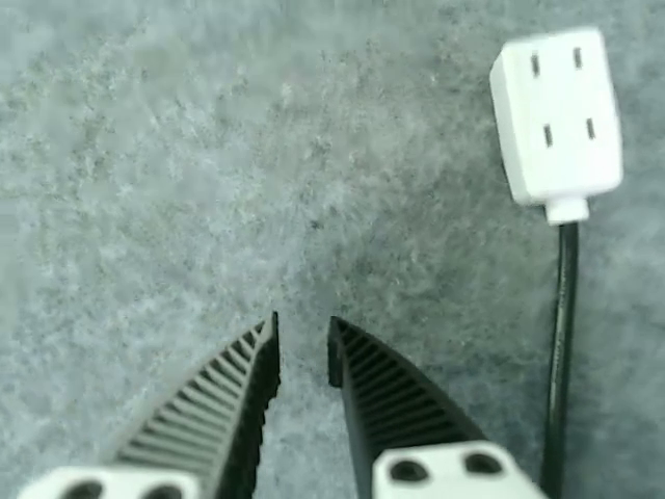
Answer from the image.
- Give the depth of the spot at pixel <120, 258> relative to the camera. Tell me briefly.
- Maybe 7 in.
- How far is the spot at pixel <218, 267> from the spot at pixel <176, 30>? Tell me briefly.
- I get 4 in.
- Compare the depth of the spot at pixel <599, 61> and the spot at pixel <168, 68>; which is closer to the camera? Tell me briefly.
- The spot at pixel <599, 61>, by the look of it.
- Need the farther of the spot at pixel <176, 30> and the spot at pixel <399, 310> from the camera. Tell me briefly.
- The spot at pixel <176, 30>, it's more distant.
- Range to the spot at pixel <218, 267>? Tell me briefly.
- That's 6 in.
- Estimate, in the real 3D scene, the distance from the spot at pixel <399, 310> to the spot at pixel <147, 68>. Tell me briefly.
- ~5 in
- How far is the spot at pixel <599, 61> away from the spot at pixel <168, 68>? Tell me briefly.
- They're about 6 in apart.
